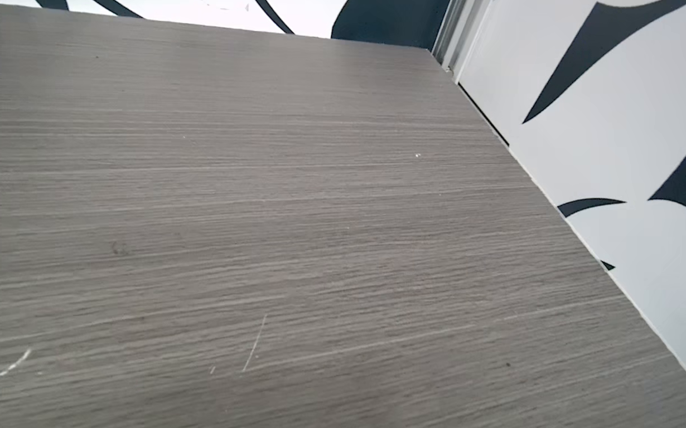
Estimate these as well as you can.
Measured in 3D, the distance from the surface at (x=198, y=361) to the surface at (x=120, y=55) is 27.9 centimetres.
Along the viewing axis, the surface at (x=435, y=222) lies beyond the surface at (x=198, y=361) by 10.0 centimetres.
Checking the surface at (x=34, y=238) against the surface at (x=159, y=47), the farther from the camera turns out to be the surface at (x=159, y=47).
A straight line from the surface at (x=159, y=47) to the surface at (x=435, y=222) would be 28.8 centimetres long.
